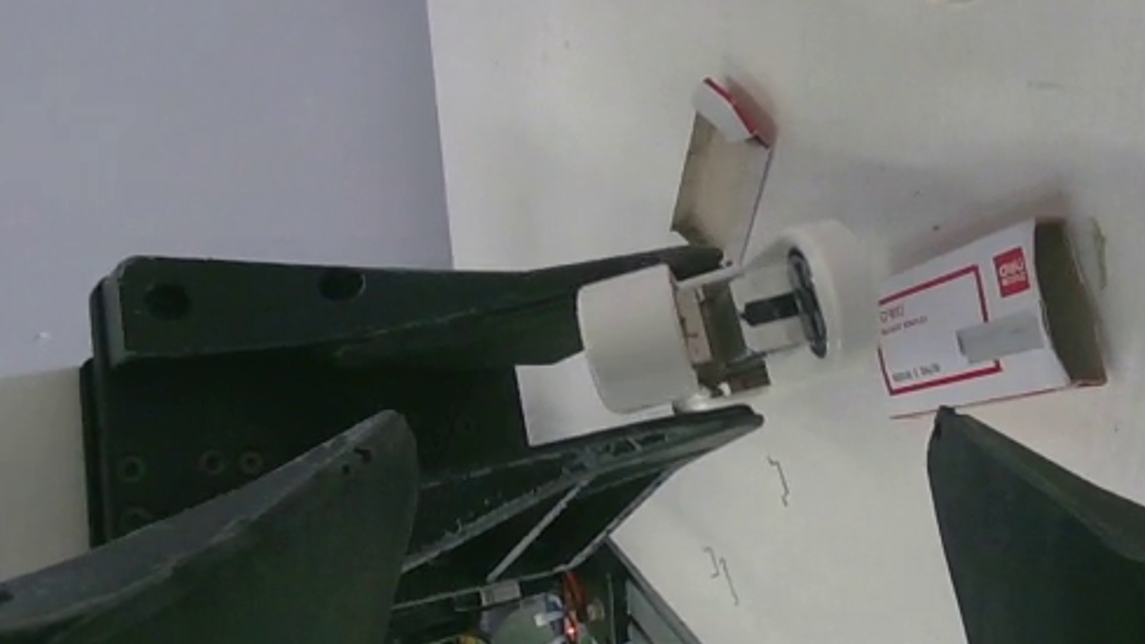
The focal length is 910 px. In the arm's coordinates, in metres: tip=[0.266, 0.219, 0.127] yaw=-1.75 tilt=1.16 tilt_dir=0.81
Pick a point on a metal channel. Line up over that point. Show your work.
Metal channel: at (755, 314)
Spot straight below the gripper: (1131, 318)
Error right in the image ≈ -0.008 m
Error up in the image ≈ 0.013 m
Image right, in the arm's axes = (cos(yaw), sin(yaw)) = (cos(-1.75), sin(-1.75)) = (-0.178, -0.984)
Image up, in the arm's axes = (-sin(yaw), cos(yaw)) = (0.984, -0.178)
Move = error right * image right + error up * image up = -0.008 * (-0.178, -0.984) + 0.013 * (0.984, -0.178) = (0.014, 0.006) m
Goal = tip + move = (0.266, 0.219) + (0.014, 0.006) = (0.280, 0.225) m
Length of the move = sqrt(0.014^2 + 0.006^2) = 0.015 m
Lined up already (within 0.02 m)? 0.015 < 0.02, so yes
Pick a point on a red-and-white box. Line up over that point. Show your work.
Red-and-white box: at (982, 322)
Spot straight below the gripper: (1131, 318)
Error right in the image ≈ -0.029 m
Error up in the image ≈ -0.008 m
Image right, in the arm's axes = (cos(yaw), sin(yaw)) = (cos(-1.75), sin(-1.75)) = (-0.178, -0.984)
Image up, in the arm's axes = (-sin(yaw), cos(yaw)) = (0.984, -0.178)
Move = error right * image right + error up * image up = -0.029 * (-0.178, -0.984) + (-0.008) * (0.984, -0.178) = (-0.003, 0.030) m
Goal = tip + move = (0.266, 0.219) + (-0.003, 0.030) = (0.263, 0.249) m
Length of the move = sqrt((-0.003)^2 + 0.030^2) = 0.030 m
Lined up already (within 0.02 m)? 0.030 >= 0.02, so no
